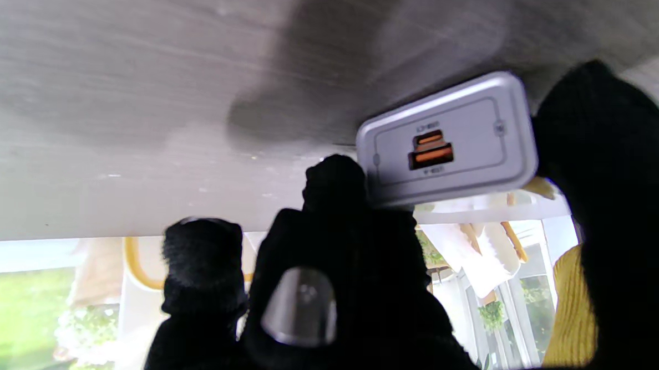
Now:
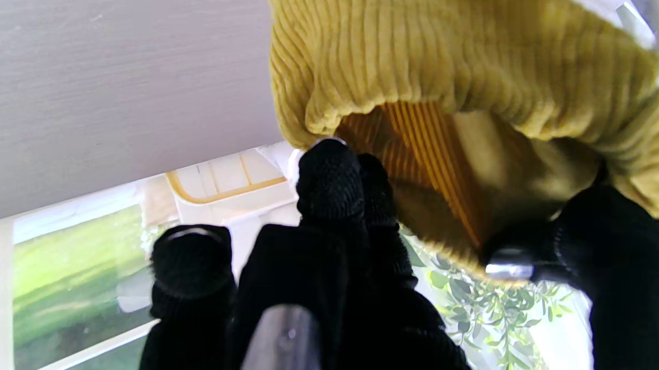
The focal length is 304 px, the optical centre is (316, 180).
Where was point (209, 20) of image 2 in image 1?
[272, 186]
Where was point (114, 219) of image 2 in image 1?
[33, 282]
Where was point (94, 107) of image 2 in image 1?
[61, 209]
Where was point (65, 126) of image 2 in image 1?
[6, 214]
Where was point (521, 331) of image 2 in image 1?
out of view
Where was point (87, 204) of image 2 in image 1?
[4, 250]
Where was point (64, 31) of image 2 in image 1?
[52, 174]
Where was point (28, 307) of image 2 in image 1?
out of view
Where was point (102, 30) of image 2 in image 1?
[117, 179]
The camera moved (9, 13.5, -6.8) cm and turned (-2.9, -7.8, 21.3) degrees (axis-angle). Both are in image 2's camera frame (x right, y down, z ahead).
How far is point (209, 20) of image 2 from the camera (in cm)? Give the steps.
Same point in image 1: (272, 186)
Lens distortion: small
Corrected for the turn = (272, 186) rotated by (2.9, 7.8, -21.3) degrees = (315, 179)
Shift in y = 179 - 20 = 159 px
Pixels from centre = 179 - 180 = -1 px
Depth = (focal length * move down - pixels from centre * move ahead) / shift = (304 * 13.5 - (-1) * (-6.8)) / 159 = (4104 - 6.8) / 159 = 4097.2 / 159 = 25.8 cm
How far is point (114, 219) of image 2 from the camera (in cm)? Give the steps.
Same point in image 1: (33, 282)
Lens distortion: small
Corrected for the turn = (33, 282) rotated by (2.9, 7.8, -21.3) degrees = (151, 334)
Shift in y = 334 - 219 = 115 px
Pixels from centre = 334 - 180 = 154 px
Depth = (focal length * move down - pixels from centre * move ahead) / shift = (304 * 13.5 - 154 * (-6.8)) / 115 = (4104 - (-1047.2)) / 115 = 5151.2 / 115 = 44.8 cm
